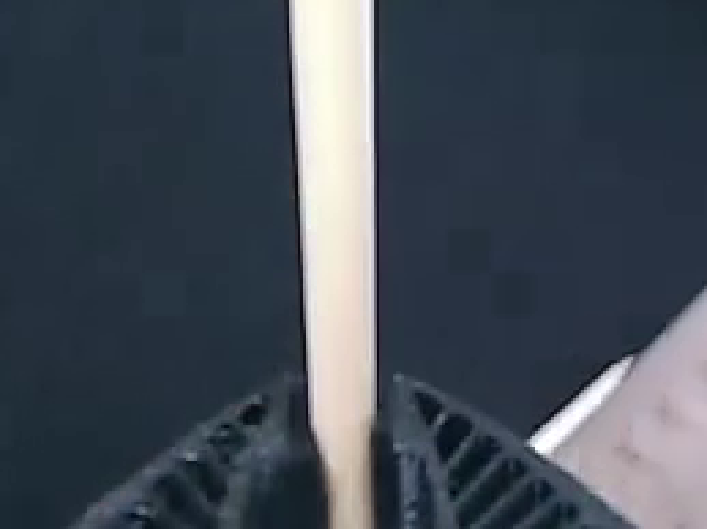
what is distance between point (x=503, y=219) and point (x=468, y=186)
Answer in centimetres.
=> 1.2
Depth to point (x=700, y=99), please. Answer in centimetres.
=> 33.1
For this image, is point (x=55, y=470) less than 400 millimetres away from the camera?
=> yes
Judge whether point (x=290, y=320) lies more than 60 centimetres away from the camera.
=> no
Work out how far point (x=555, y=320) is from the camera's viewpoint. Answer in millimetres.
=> 291
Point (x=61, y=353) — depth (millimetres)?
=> 261
